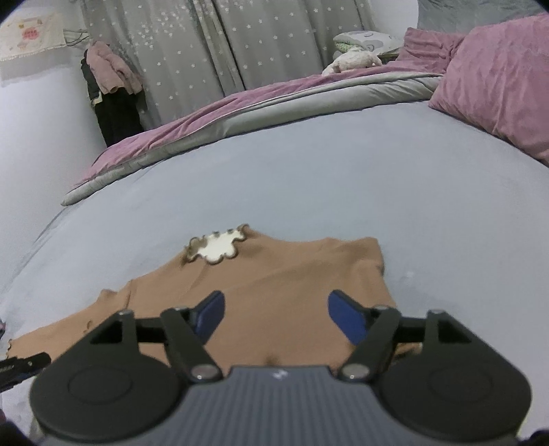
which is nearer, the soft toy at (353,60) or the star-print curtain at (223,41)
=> the soft toy
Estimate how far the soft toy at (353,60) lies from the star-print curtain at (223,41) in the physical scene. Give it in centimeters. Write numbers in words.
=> one hundred fifty-four centimetres
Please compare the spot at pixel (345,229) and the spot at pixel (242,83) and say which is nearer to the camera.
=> the spot at pixel (345,229)
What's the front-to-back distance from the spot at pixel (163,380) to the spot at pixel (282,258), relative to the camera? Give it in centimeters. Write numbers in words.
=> twenty-three centimetres
